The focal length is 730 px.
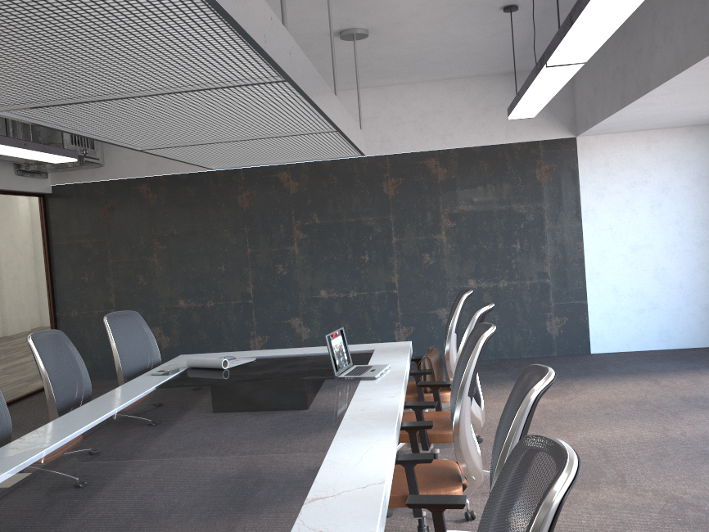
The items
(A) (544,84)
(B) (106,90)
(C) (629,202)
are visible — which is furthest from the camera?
(C) (629,202)

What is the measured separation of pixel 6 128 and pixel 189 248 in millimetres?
2848

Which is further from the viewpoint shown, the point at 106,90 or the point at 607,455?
the point at 607,455

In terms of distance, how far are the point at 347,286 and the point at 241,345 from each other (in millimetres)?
1520

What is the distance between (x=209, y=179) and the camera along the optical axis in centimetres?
896

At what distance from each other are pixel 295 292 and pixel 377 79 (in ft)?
8.92

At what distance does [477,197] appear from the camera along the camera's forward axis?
8.62m

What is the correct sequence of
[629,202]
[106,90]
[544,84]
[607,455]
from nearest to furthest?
[106,90] → [544,84] → [607,455] → [629,202]

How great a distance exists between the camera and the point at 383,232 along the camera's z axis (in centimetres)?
876

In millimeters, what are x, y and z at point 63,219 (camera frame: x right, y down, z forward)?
(-3707, -590, 9184)

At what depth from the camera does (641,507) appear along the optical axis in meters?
4.07

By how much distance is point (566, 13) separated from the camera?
6.17 meters

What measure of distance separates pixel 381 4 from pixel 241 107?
7.69 ft

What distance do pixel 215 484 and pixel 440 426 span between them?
1.92 metres

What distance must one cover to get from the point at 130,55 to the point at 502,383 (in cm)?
573

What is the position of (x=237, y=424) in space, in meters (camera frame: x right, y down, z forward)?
(-0.58, 0.78, 3.58)

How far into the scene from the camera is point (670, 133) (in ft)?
27.4

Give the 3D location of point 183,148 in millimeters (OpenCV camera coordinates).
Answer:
(-1180, -812, 4993)

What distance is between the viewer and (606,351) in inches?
337

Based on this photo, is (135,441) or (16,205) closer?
(135,441)

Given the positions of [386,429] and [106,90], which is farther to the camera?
[386,429]

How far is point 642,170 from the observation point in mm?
8406

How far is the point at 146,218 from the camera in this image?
29.7ft
